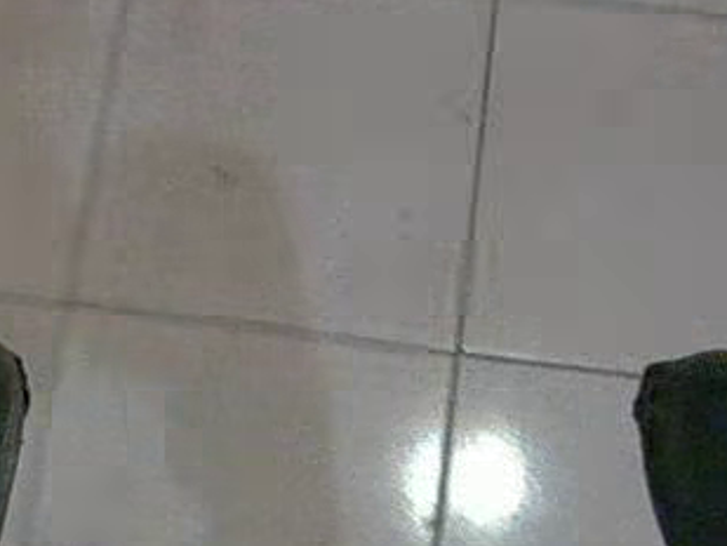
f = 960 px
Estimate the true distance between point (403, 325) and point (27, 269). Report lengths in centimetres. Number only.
28.3
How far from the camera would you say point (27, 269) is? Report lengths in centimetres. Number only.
70.0
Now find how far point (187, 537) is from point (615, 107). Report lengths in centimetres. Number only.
44.8
